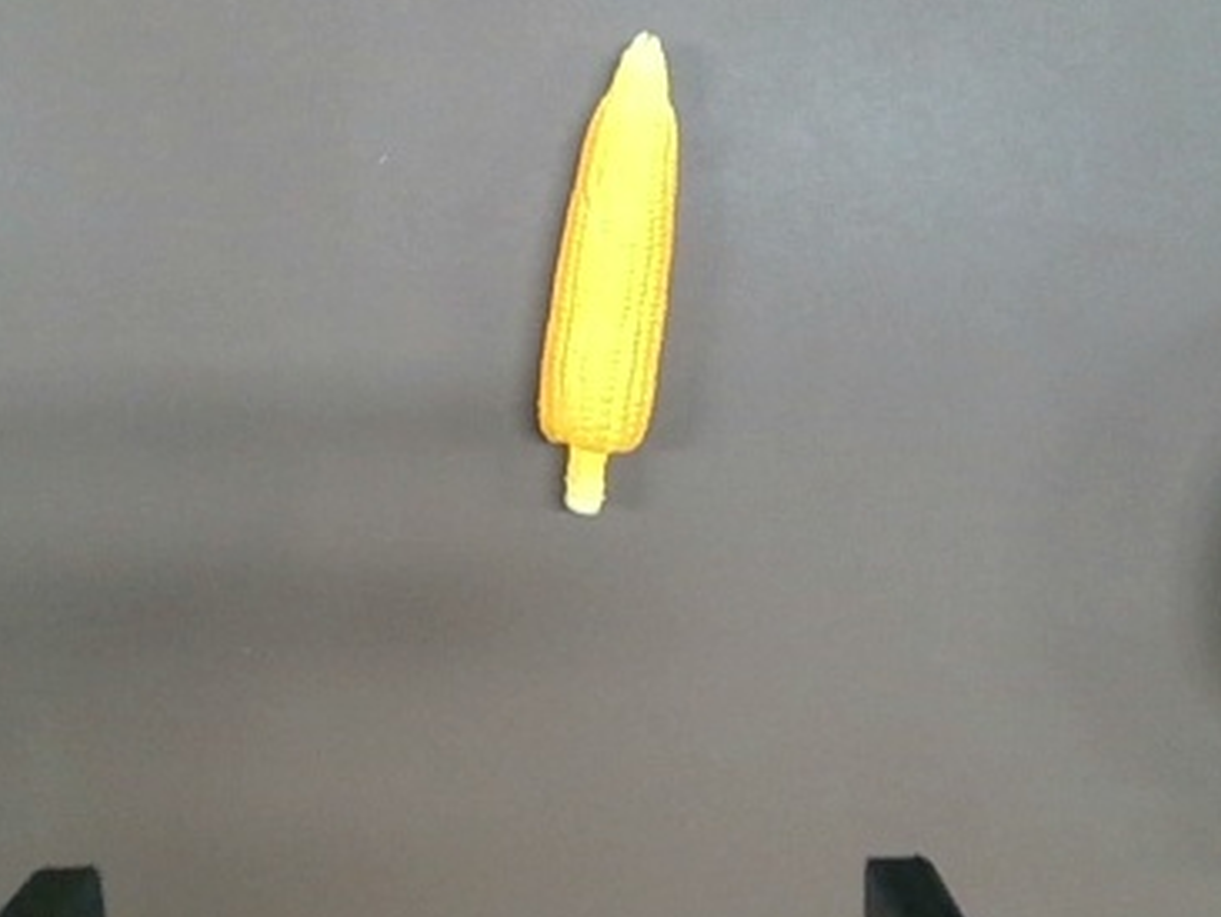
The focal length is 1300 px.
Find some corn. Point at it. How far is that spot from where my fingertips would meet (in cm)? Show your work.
Where the fingertips would meet: at (490, 878), depth ≈ 16.4 cm
Corn: at (618, 268), depth ≈ 54.5 cm
Forward = object depth - fingertip depth = 54.5 - 16.4 = 38.1 cm
Right of the fingertips ≈ 2.9 cm
Down from the fingertips ≈ -11.9 cm
Distance = sqrt(forward^2 + right^2 + down^2) = sqrt(38.1^2 + 2.9^2 + (-11.9)^2) = 40.0 cm
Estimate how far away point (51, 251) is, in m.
0.595
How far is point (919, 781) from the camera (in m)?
0.616
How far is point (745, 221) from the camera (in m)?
0.582
